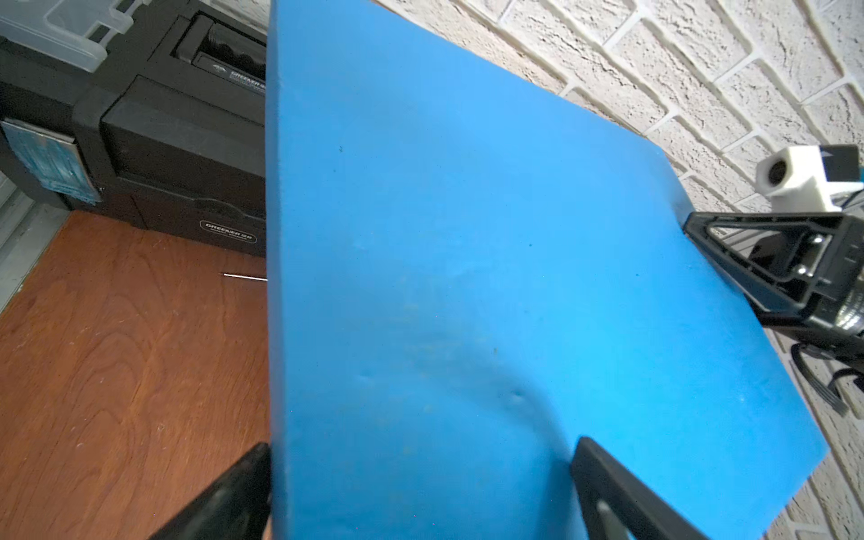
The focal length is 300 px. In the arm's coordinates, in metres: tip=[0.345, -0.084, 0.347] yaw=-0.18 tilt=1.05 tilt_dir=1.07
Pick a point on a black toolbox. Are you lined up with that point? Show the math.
Black toolbox: pixel (163, 119)
Going straight down, the gripper lands at: (426, 447)
Offset right in the picture ≈ -0.173 m
Offset up in the picture ≈ 0.241 m
Picture right, in the arm's axes = (cos(yaw), sin(yaw)) = (cos(-0.18), sin(-0.18)) = (0.984, -0.179)
Picture up, in the arm's axes = (-sin(yaw), cos(yaw)) = (0.179, 0.984)
Move = offset right × picture right + offset up × picture up = -0.173 × (0.984, -0.179) + 0.241 × (0.179, 0.984) = (-0.127, 0.268) m
Goal = tip + move = (0.345, -0.084) + (-0.127, 0.268) = (0.218, 0.184) m
Length of the move = √((-0.127)² + 0.268²) = 0.297 m
Lined up (within 0.02 m)? 0.297 ≥ 0.02, so no
